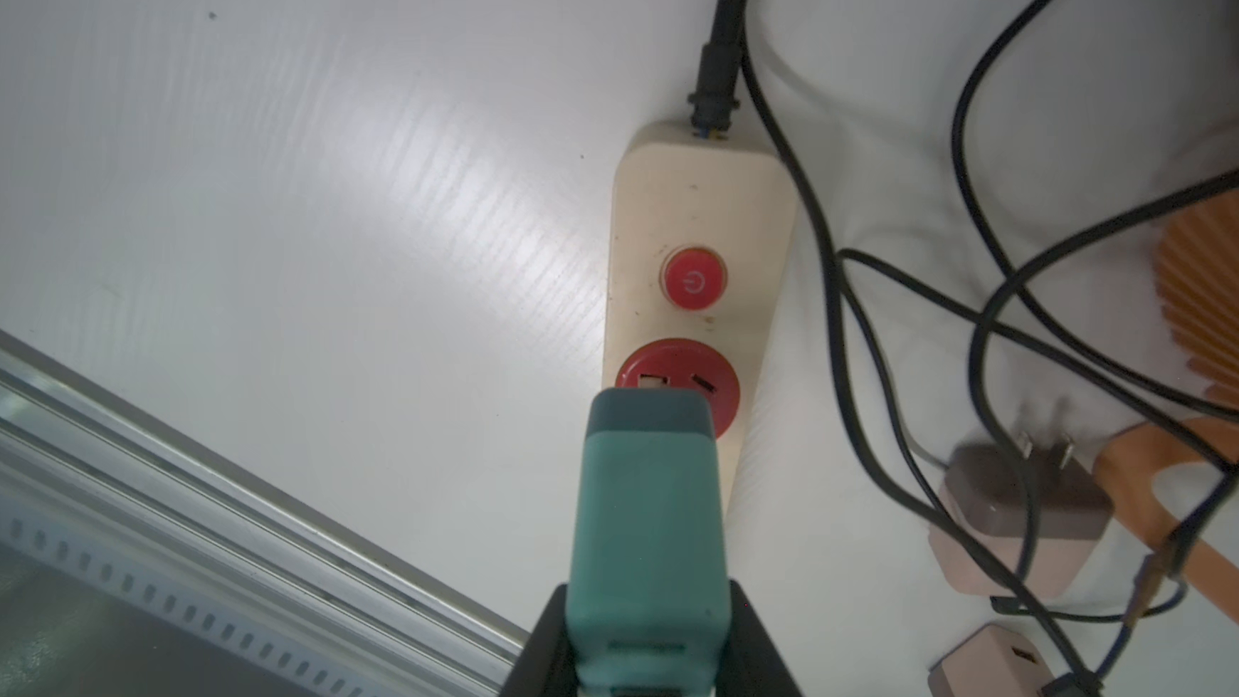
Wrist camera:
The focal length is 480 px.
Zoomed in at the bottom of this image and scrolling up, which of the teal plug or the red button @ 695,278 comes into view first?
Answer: the teal plug
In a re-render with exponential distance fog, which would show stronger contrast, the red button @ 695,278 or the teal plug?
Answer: the teal plug
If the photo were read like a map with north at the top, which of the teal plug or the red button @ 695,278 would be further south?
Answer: the teal plug
